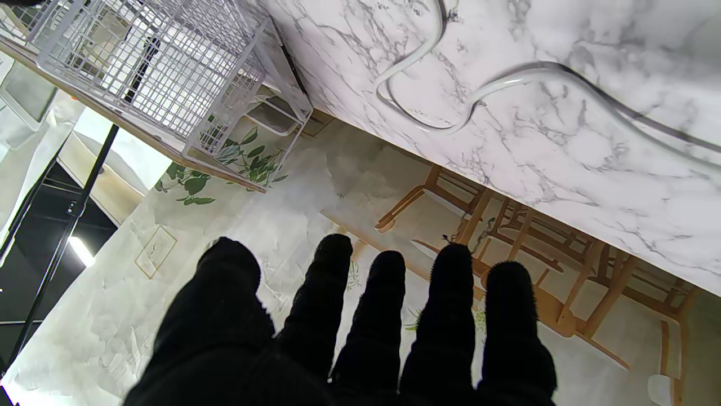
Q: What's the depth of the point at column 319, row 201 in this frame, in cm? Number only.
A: 77.6
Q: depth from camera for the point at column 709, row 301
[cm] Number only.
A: 55.1
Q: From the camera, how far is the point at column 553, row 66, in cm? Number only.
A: 18.0
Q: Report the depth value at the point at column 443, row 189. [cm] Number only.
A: 72.3
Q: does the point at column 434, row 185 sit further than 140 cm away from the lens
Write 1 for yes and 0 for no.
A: 0
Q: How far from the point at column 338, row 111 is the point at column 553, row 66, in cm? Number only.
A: 36.0
